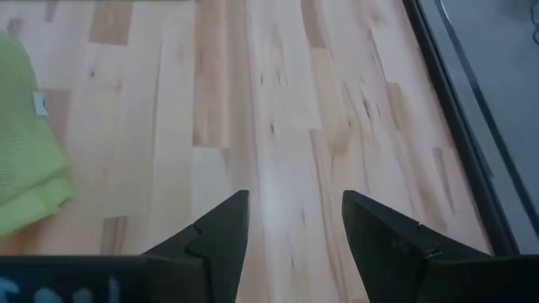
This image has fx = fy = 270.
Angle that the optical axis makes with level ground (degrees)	64
